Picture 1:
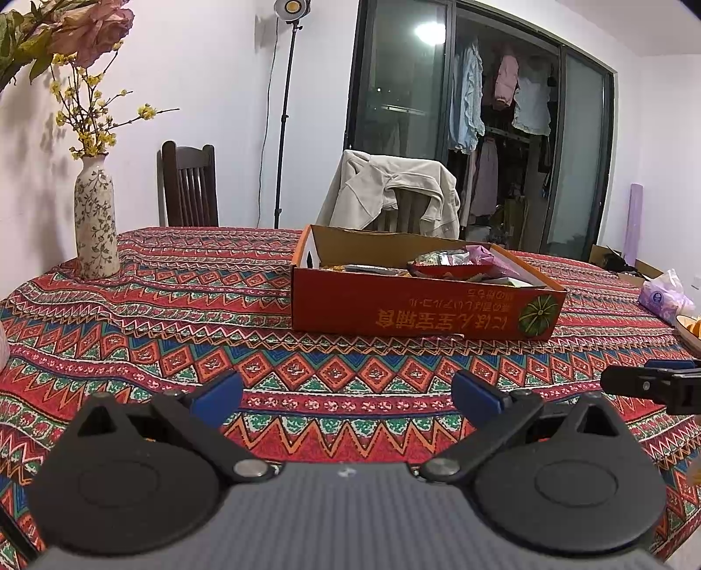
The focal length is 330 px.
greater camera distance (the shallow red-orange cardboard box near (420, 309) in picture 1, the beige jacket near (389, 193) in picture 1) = the beige jacket
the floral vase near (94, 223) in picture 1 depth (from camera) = 37 cm
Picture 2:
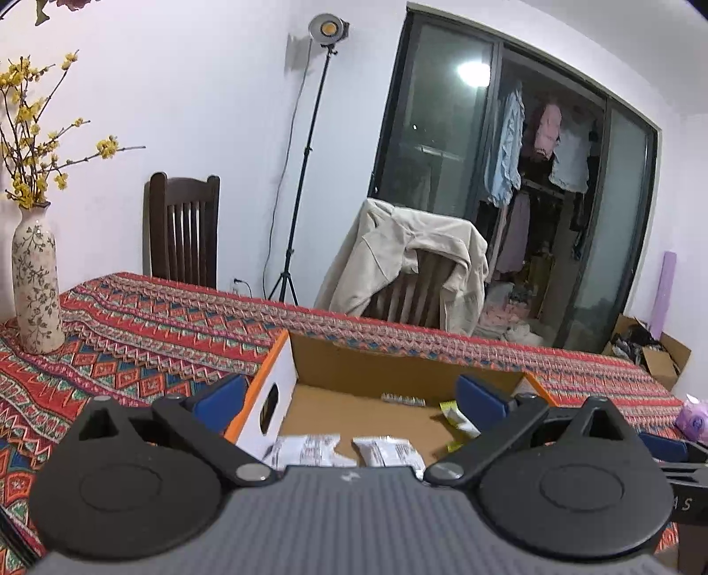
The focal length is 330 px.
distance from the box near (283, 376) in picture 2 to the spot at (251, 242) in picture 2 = 130 cm
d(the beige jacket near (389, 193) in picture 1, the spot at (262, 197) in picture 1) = 87 cm
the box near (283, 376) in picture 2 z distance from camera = 35 cm
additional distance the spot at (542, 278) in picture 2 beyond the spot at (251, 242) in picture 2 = 199 cm
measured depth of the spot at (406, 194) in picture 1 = 130 cm
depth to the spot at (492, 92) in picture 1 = 233 cm
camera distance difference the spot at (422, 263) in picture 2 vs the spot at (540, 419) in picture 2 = 111 cm
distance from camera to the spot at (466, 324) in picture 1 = 34 cm
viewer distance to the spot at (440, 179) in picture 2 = 196 cm
